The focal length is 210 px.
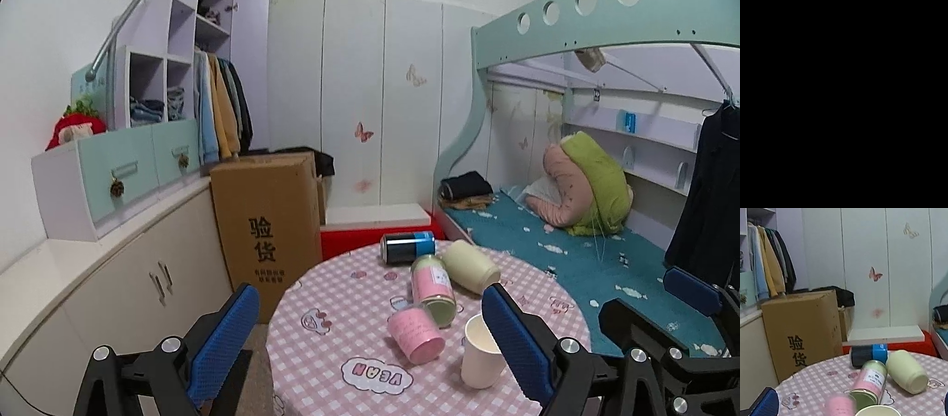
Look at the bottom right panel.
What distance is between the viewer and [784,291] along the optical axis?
1.541 m

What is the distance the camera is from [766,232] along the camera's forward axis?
4.857 feet

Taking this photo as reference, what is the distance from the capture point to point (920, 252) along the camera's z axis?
1.686 metres

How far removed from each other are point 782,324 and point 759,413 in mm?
1226

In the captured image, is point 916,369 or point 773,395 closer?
point 773,395

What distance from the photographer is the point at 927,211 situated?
1.583 m

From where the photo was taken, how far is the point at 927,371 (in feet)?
1.733

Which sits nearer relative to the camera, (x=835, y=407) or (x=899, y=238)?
(x=835, y=407)

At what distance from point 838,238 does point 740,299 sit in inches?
39.29

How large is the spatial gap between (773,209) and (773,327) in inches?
45.38

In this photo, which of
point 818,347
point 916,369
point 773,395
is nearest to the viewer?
point 773,395

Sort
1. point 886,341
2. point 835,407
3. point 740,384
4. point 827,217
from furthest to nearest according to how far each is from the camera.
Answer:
point 827,217 > point 886,341 > point 740,384 > point 835,407

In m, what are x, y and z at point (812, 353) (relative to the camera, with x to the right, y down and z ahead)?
(-0.204, 0.259, 1.284)

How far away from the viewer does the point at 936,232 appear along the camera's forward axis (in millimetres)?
1615

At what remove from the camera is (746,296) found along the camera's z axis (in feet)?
4.228

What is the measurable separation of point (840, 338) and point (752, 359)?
64.5 cm

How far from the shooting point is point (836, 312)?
4.850 ft

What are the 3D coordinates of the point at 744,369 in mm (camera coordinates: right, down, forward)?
(-579, 316, 1064)

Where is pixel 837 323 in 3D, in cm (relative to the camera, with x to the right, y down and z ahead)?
(-4.9, 8.1, 147.3)

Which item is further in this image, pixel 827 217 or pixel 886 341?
pixel 827 217

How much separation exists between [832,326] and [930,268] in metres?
1.034

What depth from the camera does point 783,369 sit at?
1.360 m

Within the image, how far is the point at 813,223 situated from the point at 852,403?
1.744 metres
